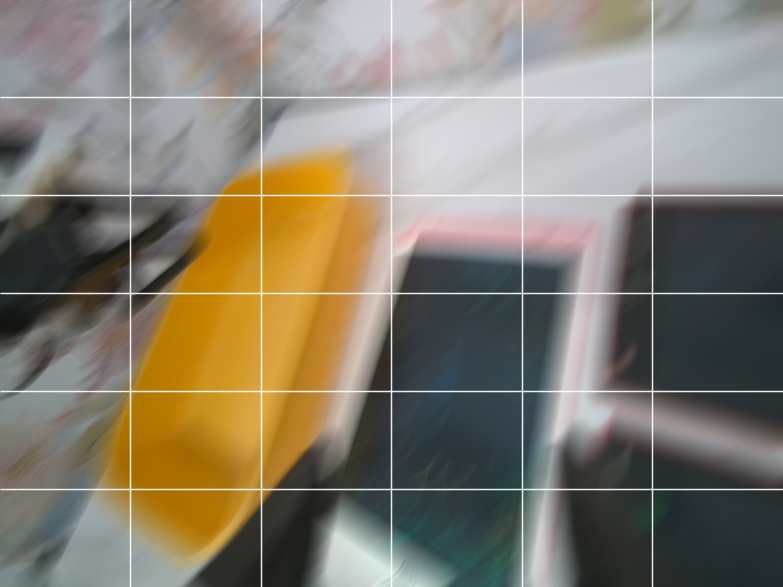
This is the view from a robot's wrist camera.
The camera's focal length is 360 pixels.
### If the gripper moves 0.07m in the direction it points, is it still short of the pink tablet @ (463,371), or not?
yes

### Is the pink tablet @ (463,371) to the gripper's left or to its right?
right

